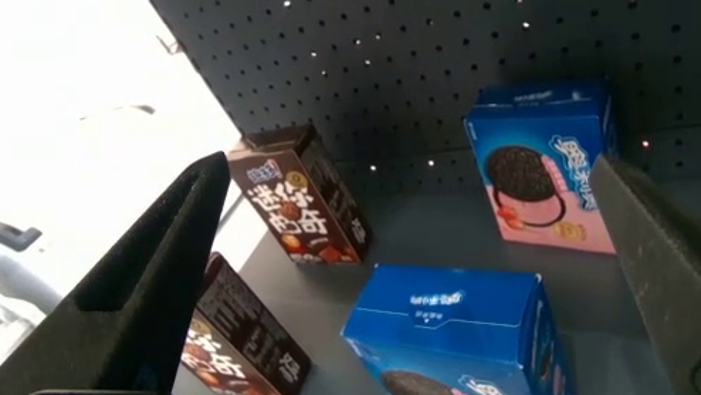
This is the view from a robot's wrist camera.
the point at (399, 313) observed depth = 240 mm
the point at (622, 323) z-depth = 324 mm
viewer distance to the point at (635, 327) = 317 mm
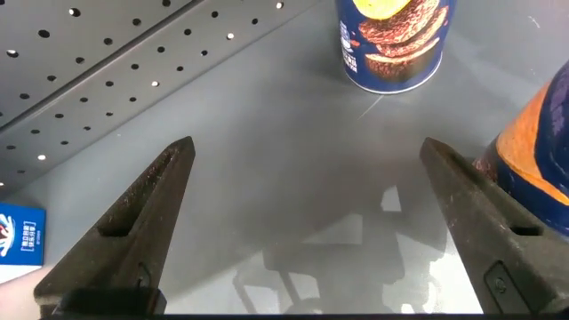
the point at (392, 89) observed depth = 199 mm
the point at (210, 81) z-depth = 254 mm
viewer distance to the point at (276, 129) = 219 mm
